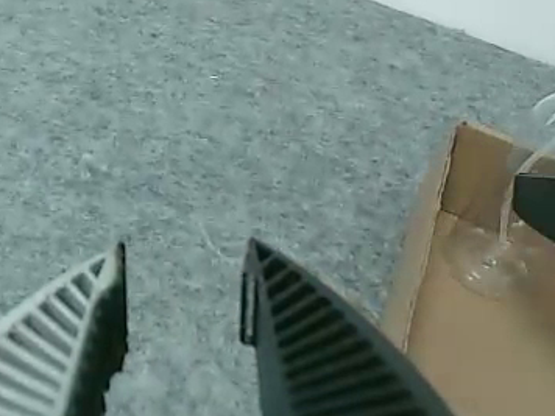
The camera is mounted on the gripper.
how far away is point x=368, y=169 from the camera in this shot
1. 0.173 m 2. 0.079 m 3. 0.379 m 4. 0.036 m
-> 3.
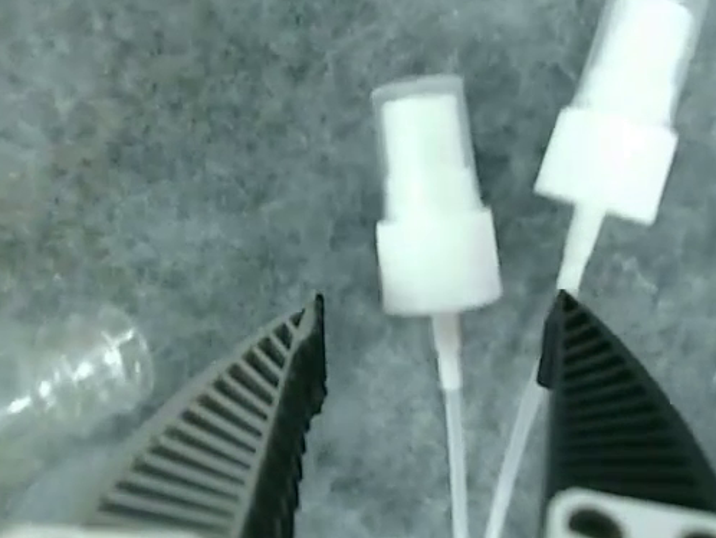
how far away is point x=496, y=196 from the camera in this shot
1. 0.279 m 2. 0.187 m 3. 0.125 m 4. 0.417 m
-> 3.
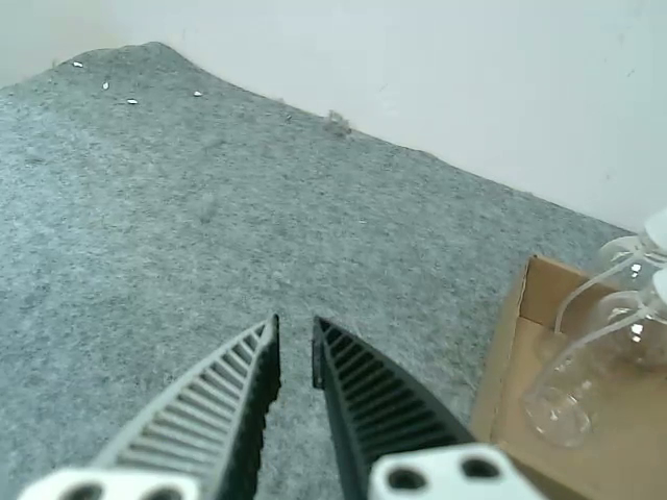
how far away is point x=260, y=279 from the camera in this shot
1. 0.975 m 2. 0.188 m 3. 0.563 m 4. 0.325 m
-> 4.
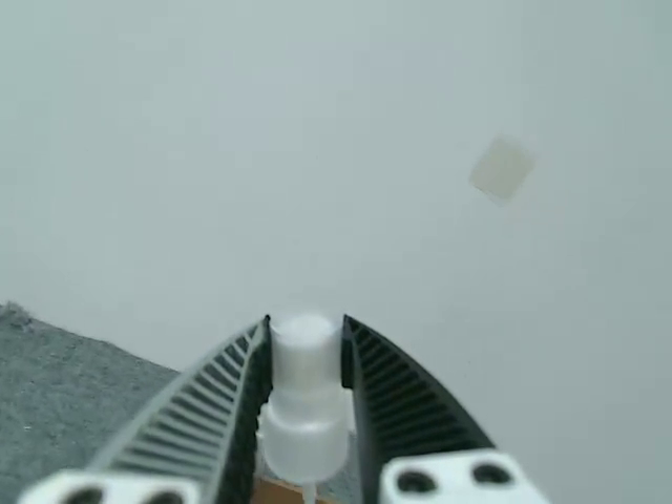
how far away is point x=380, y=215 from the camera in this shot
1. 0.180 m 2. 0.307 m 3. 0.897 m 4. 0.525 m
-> 4.
